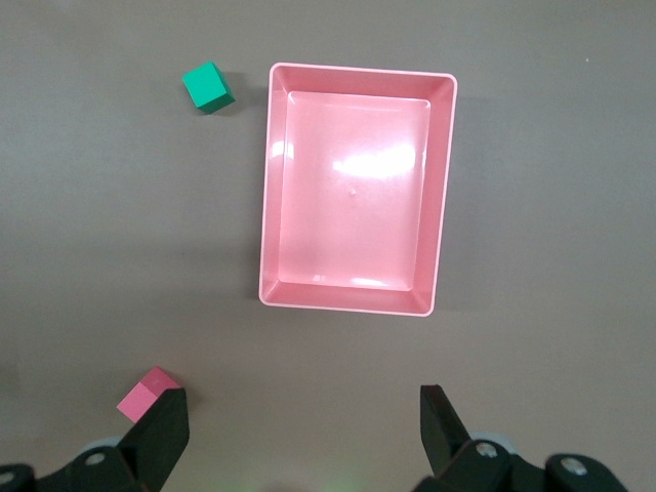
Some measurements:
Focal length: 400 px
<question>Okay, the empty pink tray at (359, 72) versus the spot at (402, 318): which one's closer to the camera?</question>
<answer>The empty pink tray at (359, 72).</answer>
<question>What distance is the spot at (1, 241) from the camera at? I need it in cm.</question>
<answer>Around 65 centimeters.</answer>
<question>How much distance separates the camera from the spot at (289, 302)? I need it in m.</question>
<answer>Around 0.56 meters.</answer>
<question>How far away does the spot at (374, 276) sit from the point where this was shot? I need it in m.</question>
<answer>Around 0.64 meters.</answer>
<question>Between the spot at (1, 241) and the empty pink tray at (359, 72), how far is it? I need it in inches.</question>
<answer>Around 25 inches.</answer>
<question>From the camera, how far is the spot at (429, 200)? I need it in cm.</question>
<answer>Around 58 centimeters.</answer>
